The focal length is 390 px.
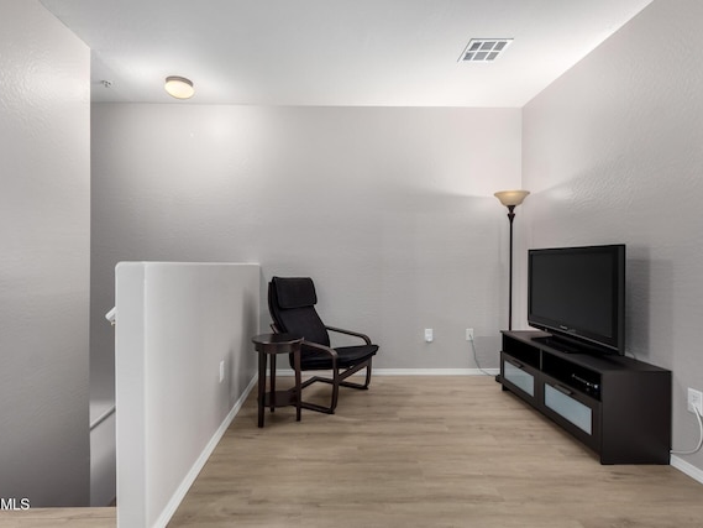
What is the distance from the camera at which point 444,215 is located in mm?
3934

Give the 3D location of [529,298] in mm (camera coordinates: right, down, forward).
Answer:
(1479, 289, 3327)

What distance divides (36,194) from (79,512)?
168cm

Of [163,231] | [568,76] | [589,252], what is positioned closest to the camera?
[589,252]

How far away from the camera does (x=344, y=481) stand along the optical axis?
1978 millimetres

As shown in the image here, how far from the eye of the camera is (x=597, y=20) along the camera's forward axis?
254 cm

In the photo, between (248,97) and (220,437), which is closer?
(220,437)

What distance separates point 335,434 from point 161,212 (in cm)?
270

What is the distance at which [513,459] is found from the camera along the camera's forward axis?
225cm

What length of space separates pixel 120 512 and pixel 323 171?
312cm

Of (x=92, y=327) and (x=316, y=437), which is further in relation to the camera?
(x=92, y=327)

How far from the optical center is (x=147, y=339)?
1443mm

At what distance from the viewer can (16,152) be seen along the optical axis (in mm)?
2028

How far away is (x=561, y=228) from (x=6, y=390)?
3880mm

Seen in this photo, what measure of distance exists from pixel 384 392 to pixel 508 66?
9.27ft

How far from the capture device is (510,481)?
2016 millimetres

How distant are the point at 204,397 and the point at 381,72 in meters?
2.72

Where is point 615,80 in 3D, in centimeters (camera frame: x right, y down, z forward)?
(175, -121, 267)

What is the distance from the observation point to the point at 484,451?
2.33 metres

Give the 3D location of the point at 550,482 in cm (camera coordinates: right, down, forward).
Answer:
(100, 110, 202)

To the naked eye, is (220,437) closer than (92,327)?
Yes

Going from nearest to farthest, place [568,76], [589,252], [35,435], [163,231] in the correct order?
1. [35,435]
2. [589,252]
3. [568,76]
4. [163,231]

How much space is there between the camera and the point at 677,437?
2178 mm
